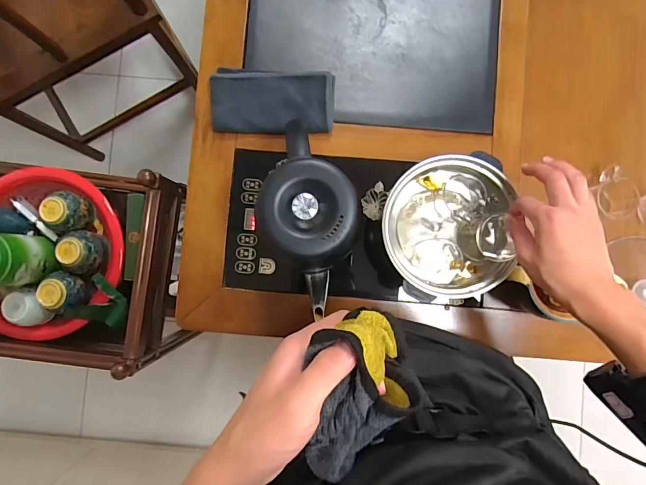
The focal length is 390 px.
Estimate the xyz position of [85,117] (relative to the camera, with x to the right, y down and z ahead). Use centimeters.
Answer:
(-75.1, -39.5, 124.2)

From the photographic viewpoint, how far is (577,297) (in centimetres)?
35.4

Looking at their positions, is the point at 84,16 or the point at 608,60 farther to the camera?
the point at 84,16

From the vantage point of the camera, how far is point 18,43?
2.906ft

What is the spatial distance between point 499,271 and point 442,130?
0.734ft

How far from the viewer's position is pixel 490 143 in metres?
0.557

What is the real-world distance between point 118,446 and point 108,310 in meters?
0.697

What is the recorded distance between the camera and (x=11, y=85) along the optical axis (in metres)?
0.887

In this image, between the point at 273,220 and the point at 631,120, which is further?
the point at 631,120

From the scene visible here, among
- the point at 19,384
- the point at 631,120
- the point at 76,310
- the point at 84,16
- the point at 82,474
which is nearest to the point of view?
the point at 631,120

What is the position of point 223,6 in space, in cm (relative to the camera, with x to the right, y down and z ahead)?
(-14.6, -34.6, 57.4)

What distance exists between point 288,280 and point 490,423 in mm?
344

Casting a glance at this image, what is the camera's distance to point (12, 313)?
0.634m

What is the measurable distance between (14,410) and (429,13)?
4.974ft

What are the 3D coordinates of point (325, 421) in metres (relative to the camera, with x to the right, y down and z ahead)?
(0.001, 0.110, 0.241)

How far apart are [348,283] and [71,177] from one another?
2.303ft

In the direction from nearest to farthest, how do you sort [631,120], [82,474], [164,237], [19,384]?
[631,120]
[164,237]
[82,474]
[19,384]

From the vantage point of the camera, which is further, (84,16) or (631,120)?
(84,16)

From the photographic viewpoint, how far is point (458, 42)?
573 mm

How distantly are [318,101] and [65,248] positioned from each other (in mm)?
466

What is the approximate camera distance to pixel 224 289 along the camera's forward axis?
1.826 feet

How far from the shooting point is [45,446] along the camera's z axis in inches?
43.58

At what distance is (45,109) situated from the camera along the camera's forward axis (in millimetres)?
1120
